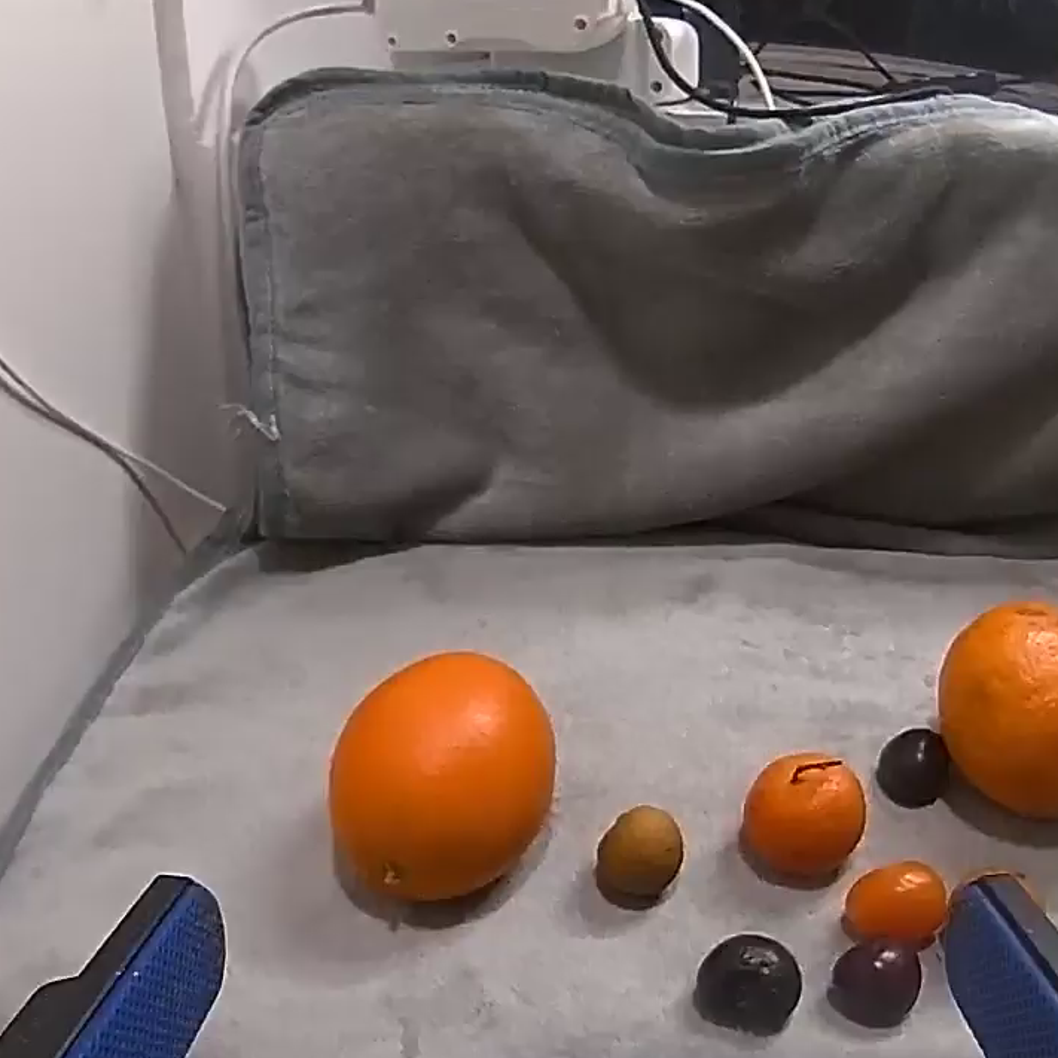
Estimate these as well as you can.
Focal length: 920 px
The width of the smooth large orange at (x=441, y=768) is 6.2 cm.
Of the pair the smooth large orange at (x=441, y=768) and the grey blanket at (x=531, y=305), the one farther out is the grey blanket.
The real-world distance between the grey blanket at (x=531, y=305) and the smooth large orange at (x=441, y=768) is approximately 21.9 cm.
